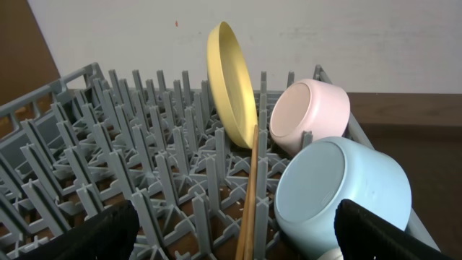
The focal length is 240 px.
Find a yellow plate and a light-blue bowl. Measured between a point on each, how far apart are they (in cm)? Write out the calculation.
Yellow plate: at (232, 114), depth ≈ 26.8 cm
Light-blue bowl: at (337, 170), depth ≈ 18.3 cm
Gap in the image plane ≈ 9.7 cm
Depth gap = 26.8 - 18.3 = 8.5 cm
Total distance = √(gap in the image plane² + depth gap²) = √(9.7² + 8.5²) = 12.9 cm
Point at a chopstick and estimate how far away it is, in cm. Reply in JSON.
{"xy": [249, 219], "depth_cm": 21.8}
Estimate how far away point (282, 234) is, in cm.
24.8
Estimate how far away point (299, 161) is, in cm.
23.4
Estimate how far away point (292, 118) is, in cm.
30.5
